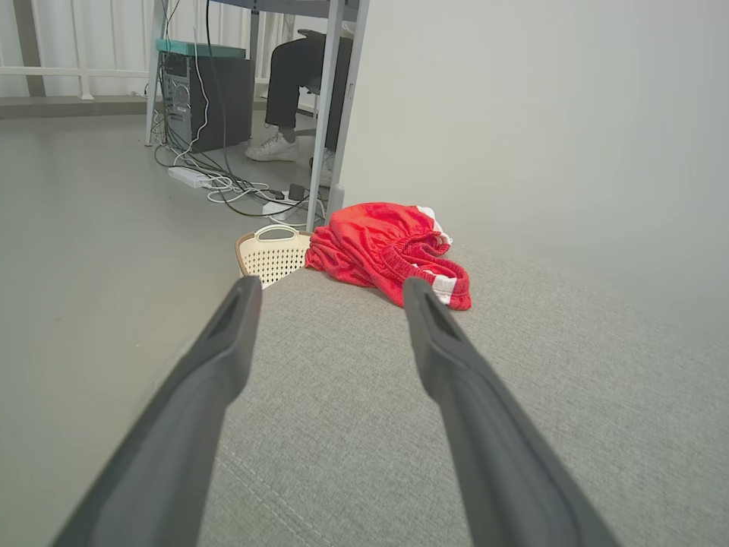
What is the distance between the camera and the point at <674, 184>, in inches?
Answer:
26.1 inches
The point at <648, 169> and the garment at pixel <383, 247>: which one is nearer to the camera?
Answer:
the garment at pixel <383, 247>
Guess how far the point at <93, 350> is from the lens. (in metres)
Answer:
0.752 metres
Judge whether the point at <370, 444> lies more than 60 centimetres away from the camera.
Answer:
nope
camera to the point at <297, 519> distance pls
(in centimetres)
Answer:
21.6 centimetres
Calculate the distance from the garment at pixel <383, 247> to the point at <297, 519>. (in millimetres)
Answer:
260 millimetres
